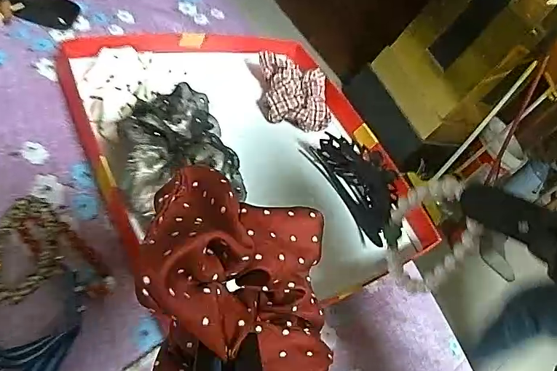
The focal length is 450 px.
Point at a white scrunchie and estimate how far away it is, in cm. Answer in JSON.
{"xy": [116, 68], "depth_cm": 31.5}
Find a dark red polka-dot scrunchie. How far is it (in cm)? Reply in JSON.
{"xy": [233, 261], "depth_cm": 12.3}
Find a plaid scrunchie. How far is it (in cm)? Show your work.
Location: (295, 94)
Edge pixels: (261, 92), (325, 93)
Span in pixels = √((325 - 261)² + (93 - 92)²) = 64 px
Real span ≈ 6.2 cm
Distance = focal length × real span / span in pixels = 450 × 6.2 / 64 = 43.6 cm
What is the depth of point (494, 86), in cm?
156.0
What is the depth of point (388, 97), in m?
1.835
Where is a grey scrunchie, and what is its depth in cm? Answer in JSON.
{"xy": [175, 137], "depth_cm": 26.9}
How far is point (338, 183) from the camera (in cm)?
39.3
